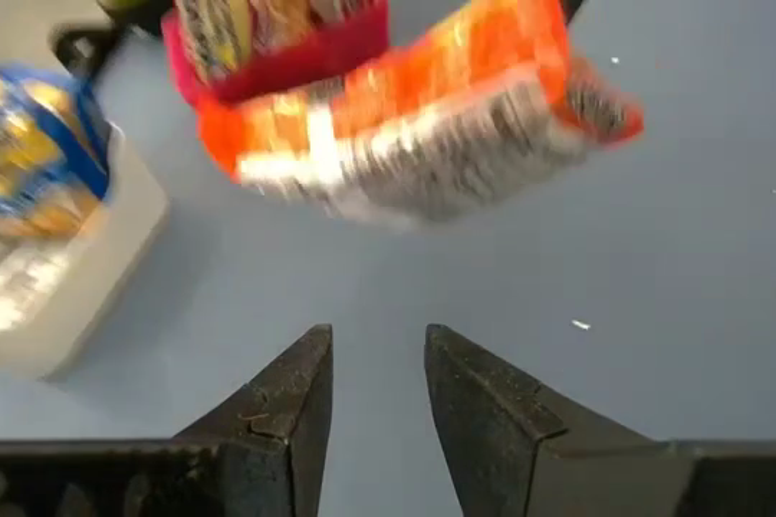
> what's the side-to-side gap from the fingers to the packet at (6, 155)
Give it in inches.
That's 8.8in to the left.
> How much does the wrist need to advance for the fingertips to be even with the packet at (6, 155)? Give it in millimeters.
Looks like 203mm.
